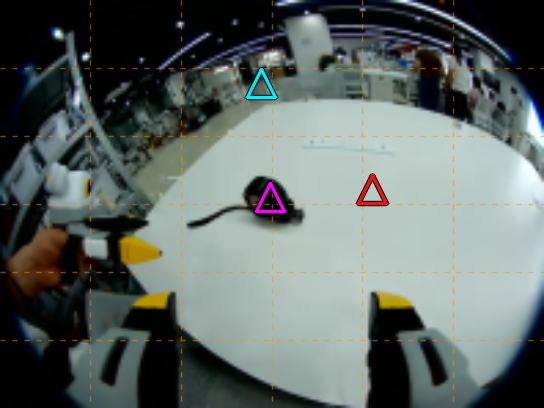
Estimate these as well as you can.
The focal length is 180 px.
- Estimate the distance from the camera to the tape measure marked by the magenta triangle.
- approx. 31.5 cm
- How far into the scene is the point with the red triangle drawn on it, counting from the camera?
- approx. 35.5 cm
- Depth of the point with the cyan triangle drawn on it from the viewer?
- approx. 488.0 cm
